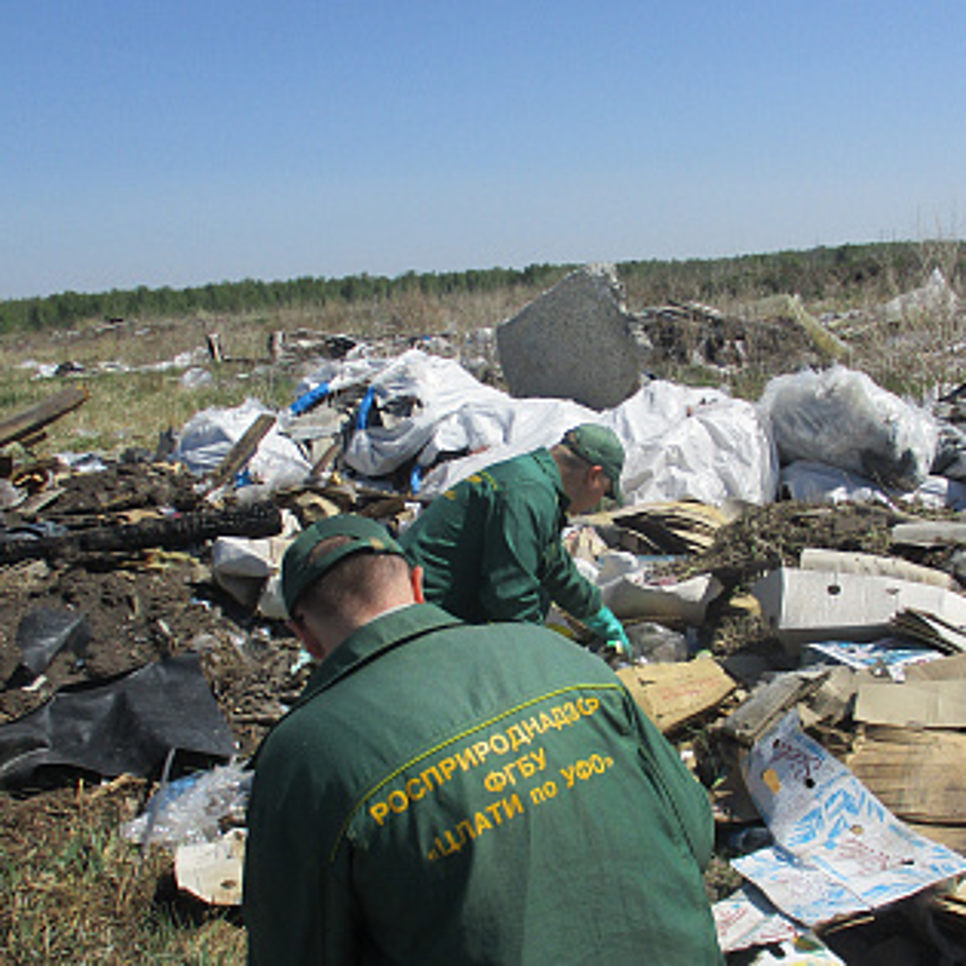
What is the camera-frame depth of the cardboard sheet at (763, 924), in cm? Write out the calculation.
Edge pixels: (720, 948), (803, 930)
Physical span across the view ≈ 21.9 cm
Apparent span = √((803 − 720)² + (948 − 930)²) = 85 px
Focal length ≈ 950 px
Depth = focal length × physical span / apparent span = 950 × 21.9 / 85 = 244.8 cm
